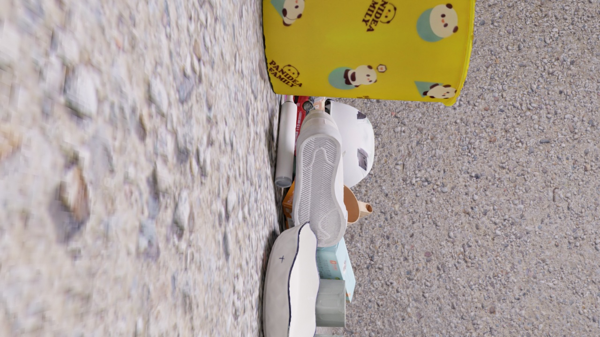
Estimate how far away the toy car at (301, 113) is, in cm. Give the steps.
Edges: (294, 96), (294, 156)
True span ≈ 10.8 cm
Apparent span = 156 - 96 = 60 px
Focal length ≈ 430 px
Distance from the camera = focal length * true span / apparent span = 430 * 10.8 / 60 = 77.4 cm
